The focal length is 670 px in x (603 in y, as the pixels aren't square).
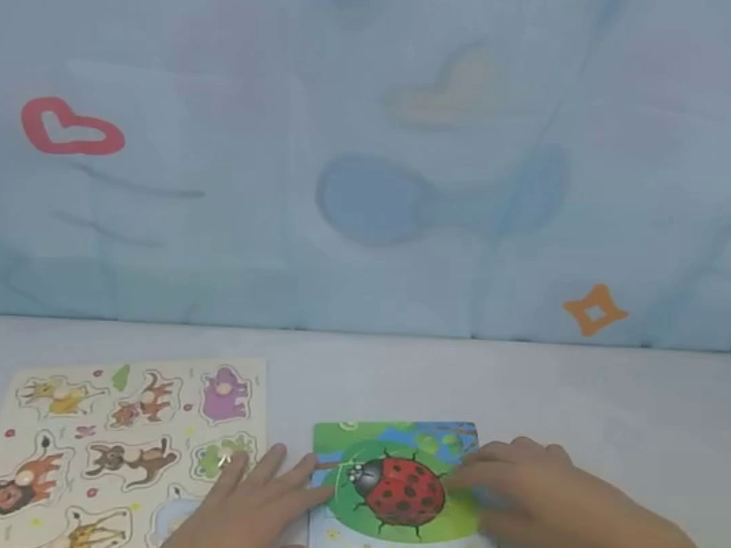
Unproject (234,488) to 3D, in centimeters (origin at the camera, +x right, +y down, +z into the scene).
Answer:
(-10.3, 18.9, 55.2)

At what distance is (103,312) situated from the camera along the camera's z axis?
0.696m

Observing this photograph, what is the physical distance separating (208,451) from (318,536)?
12.6 cm

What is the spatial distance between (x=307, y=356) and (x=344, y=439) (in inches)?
4.46

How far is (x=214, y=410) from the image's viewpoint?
0.625 m

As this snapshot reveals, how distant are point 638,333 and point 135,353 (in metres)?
0.514

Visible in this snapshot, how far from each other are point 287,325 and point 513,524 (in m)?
0.314

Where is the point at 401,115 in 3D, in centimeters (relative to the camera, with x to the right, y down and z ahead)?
(2.7, -12.9, 48.3)

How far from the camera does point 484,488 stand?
0.550m

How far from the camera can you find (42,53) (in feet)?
1.529

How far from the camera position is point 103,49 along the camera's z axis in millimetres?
463

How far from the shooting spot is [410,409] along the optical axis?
25.37 inches

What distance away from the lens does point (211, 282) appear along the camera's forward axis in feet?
2.145

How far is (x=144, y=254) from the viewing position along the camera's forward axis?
24.44 inches

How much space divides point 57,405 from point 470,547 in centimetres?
38.0

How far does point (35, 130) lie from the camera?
1.658 ft

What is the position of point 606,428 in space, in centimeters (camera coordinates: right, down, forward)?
(23.6, 16.8, 64.2)

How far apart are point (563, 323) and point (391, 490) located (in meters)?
0.262
